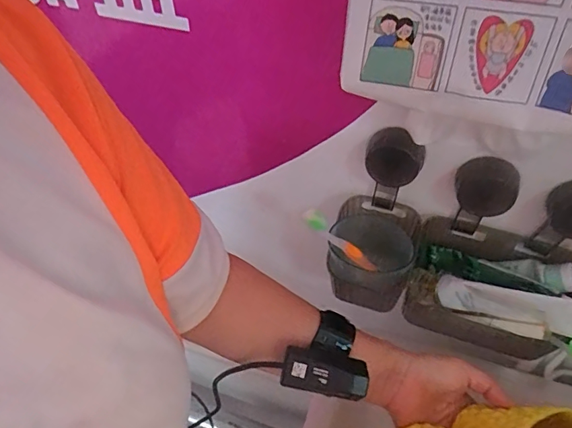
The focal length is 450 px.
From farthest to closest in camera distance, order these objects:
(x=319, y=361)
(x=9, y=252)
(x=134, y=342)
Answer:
(x=319, y=361)
(x=134, y=342)
(x=9, y=252)

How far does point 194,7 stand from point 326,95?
0.200 m

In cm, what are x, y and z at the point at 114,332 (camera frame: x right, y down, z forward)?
(-8.8, 6.1, 23.5)

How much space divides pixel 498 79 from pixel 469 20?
44mm

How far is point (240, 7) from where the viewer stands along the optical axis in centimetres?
48.0

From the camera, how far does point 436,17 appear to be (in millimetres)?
292

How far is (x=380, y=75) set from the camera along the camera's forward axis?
31.8 centimetres

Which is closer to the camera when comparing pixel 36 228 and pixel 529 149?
pixel 36 228

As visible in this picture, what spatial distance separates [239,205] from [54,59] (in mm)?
426

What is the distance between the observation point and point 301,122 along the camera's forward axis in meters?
0.505

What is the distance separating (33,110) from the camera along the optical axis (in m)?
0.196

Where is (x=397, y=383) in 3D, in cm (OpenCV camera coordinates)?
(10.5, 16.0, 42.3)

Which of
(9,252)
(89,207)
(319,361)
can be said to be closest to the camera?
(9,252)

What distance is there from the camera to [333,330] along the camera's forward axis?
0.427 metres

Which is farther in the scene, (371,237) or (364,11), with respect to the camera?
(371,237)

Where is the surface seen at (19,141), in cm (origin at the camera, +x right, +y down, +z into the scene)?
(-11.1, -3.0, 19.1)

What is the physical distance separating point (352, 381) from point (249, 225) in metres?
0.319

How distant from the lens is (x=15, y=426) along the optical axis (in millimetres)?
186

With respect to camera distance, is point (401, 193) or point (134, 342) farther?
point (401, 193)

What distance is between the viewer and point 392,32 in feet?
0.999

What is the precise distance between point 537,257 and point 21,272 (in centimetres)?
49.2

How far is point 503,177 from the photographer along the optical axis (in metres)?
0.424

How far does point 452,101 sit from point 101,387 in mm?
283
